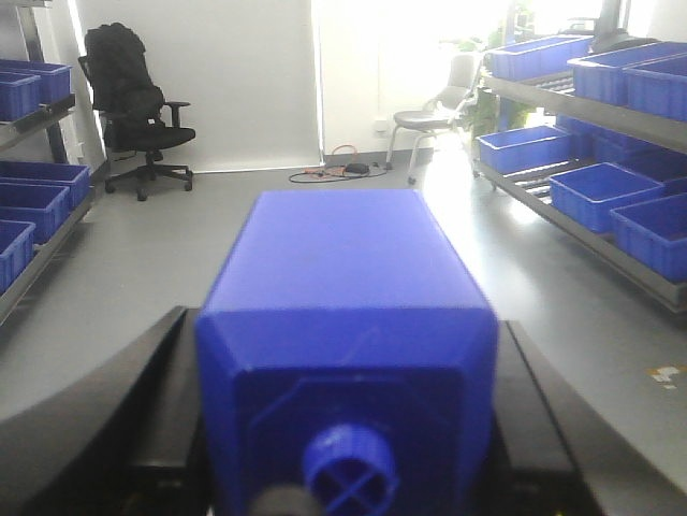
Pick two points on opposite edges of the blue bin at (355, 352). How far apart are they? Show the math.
True span ~ 4.2 cm
Edges: (198, 352), (495, 352)
Span in the image = 495 - 198 = 297 px
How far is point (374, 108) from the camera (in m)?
3.884
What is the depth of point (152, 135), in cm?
352.4
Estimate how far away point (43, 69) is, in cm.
276.5
